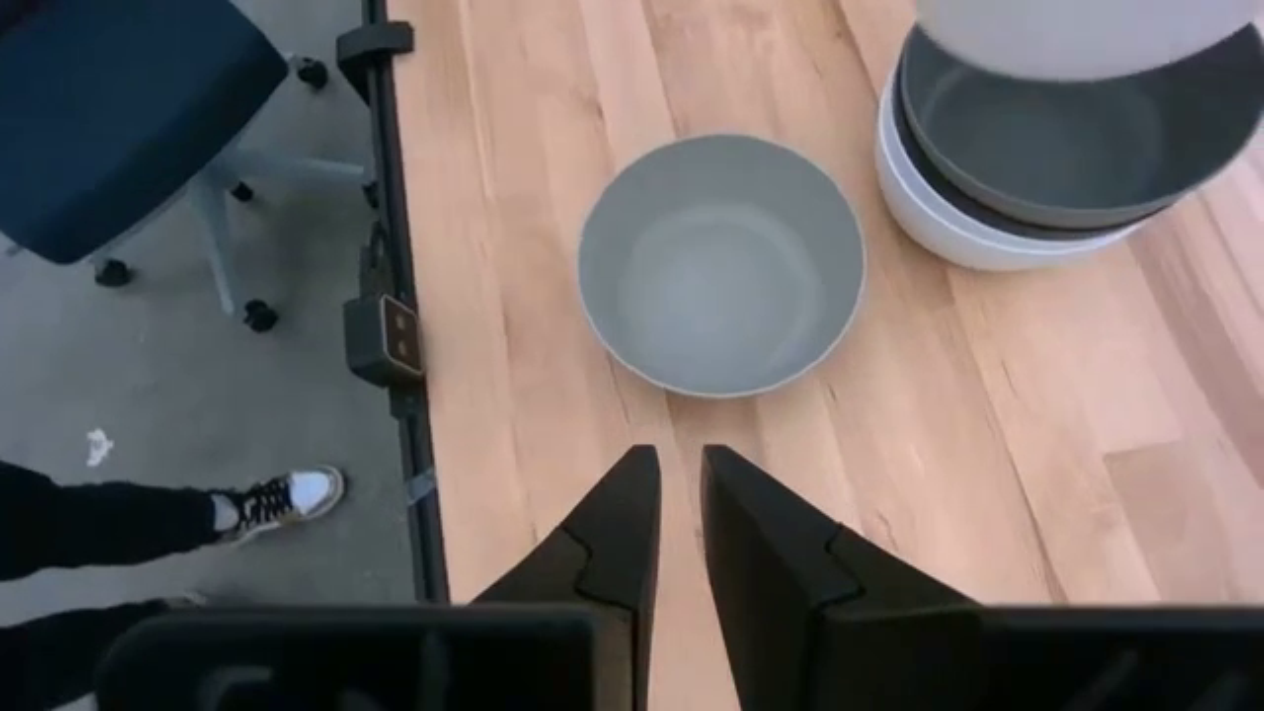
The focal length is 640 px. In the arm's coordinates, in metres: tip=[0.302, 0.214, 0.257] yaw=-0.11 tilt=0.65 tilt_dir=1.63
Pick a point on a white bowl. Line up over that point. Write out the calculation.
White bowl: at (984, 247)
Where the gripper would land: (709, 521)
Offset right in the image ≈ 0.145 m
Offset up in the image ≈ 0.135 m
Image right, in the arm's axes = (cos(yaw), sin(yaw)) = (cos(-0.11), sin(-0.11)) = (0.994, -0.110)
Image up, in the arm's axes = (-sin(yaw), cos(yaw)) = (0.110, 0.994)
Move = offset right × image right + offset up × image up = 0.145 × (0.994, -0.110) + 0.135 × (0.110, 0.994) = (0.159, 0.118) m
New position = tip + move = (0.302, 0.214) + (0.159, 0.118) = (0.461, 0.332) m
Distance to move = √(0.159² + 0.118²) = 0.198 m
Lined up before moving (within 0.02 m)? 0.198 ≥ 0.02, so no
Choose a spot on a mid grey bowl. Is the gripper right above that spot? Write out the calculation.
Mid grey bowl: at (721, 247)
Where the gripper would land: (709, 521)
Offset right in the image ≈ 0.012 m
Offset up in the image ≈ 0.170 m
Image right, in the arm's axes = (cos(yaw), sin(yaw)) = (cos(-0.11), sin(-0.11)) = (0.994, -0.110)
Image up, in the arm's axes = (-sin(yaw), cos(yaw)) = (0.110, 0.994)
Move = offset right × image right + offset up × image up = 0.012 × (0.994, -0.110) + 0.170 × (0.110, 0.994) = (0.031, 0.168) m
New position = tip + move = (0.302, 0.214) + (0.031, 0.168) = (0.333, 0.382) m
Distance to move = √(0.031² + 0.168²) = 0.171 m
Lined up (within 0.02 m)? 0.171 ≥ 0.02, so no
